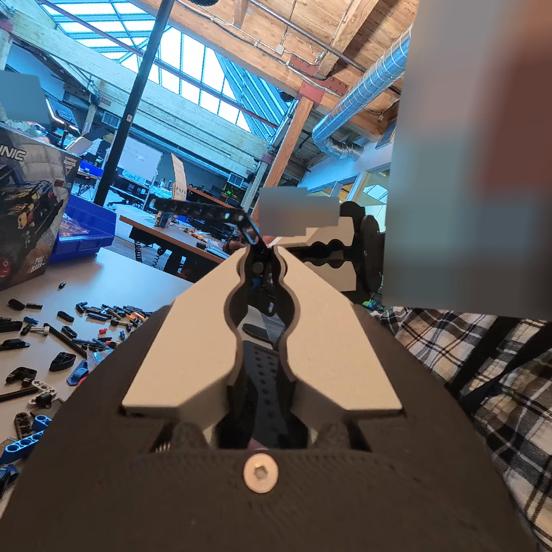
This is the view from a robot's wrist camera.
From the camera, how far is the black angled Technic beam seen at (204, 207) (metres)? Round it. That's 0.14 m.
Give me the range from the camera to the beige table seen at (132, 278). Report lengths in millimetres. I'd estimate 584 mm.
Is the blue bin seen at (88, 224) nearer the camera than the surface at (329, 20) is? Yes
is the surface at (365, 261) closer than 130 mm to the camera No
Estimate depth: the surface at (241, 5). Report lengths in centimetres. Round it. 339 cm.
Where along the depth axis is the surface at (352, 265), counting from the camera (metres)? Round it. I'd estimate 0.24 m.
